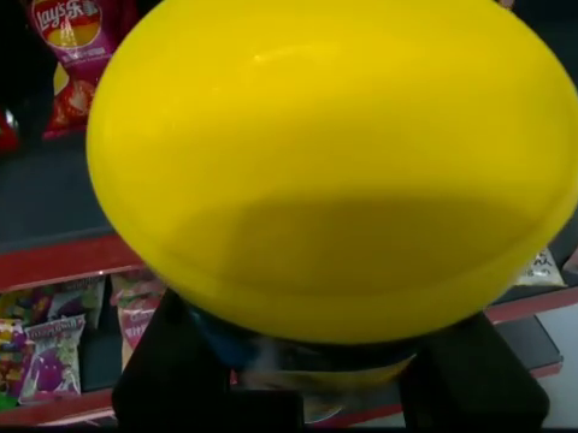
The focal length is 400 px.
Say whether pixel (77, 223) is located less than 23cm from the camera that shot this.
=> no
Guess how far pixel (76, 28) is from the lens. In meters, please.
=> around 0.427m
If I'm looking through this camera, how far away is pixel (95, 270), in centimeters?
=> around 38.5cm
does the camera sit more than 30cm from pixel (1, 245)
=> yes
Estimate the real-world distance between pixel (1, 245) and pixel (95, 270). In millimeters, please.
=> around 91mm
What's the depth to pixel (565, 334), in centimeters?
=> around 125.5cm
